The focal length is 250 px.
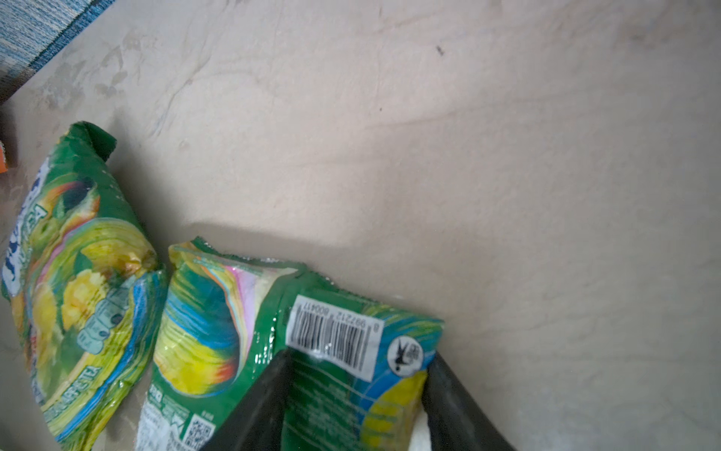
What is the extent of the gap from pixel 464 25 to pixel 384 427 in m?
0.141

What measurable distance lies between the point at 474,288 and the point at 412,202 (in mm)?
39

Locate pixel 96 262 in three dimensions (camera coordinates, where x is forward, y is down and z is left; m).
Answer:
(0.122, 0.018, 0.125)

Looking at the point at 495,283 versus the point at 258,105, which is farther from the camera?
the point at 258,105

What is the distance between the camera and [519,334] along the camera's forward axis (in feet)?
0.291

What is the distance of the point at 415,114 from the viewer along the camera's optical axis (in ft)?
0.356

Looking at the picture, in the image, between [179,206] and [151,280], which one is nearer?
[151,280]

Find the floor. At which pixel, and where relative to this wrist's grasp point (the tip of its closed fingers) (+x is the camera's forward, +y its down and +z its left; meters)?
(507, 156), offset (0.001, -0.074, -0.058)

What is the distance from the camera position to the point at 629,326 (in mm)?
79

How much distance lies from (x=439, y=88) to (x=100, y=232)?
17.7 centimetres

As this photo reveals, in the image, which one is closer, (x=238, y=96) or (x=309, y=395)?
(x=309, y=395)

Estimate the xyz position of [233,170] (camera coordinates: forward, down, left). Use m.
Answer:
(0.143, -0.028, 0.070)

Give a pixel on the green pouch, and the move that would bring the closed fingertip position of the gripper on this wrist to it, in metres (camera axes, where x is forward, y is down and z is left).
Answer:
(331, 390), offset (-0.015, -0.001, 0.007)

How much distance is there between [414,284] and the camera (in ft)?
0.337

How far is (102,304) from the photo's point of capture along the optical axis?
117 millimetres

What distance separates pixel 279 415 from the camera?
85 mm

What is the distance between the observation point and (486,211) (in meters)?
0.096

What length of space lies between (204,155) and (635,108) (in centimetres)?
19.5

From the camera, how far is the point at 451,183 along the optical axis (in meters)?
0.101
